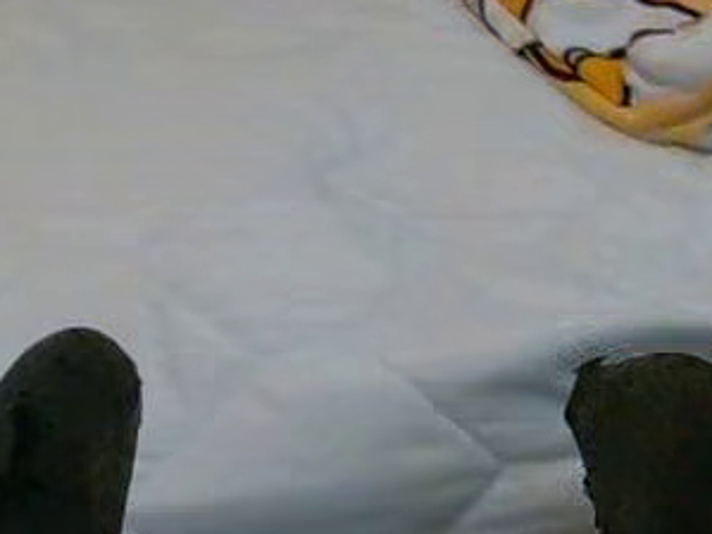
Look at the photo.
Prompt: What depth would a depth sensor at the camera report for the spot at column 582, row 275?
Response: Roughly 431 millimetres from the viewpoint.

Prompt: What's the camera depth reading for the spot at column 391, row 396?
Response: 389 millimetres from the camera.

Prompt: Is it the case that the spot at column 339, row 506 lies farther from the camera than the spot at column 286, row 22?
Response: No.

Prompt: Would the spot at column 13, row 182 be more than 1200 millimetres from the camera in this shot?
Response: No.

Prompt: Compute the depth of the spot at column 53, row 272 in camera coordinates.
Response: 438 millimetres from the camera.

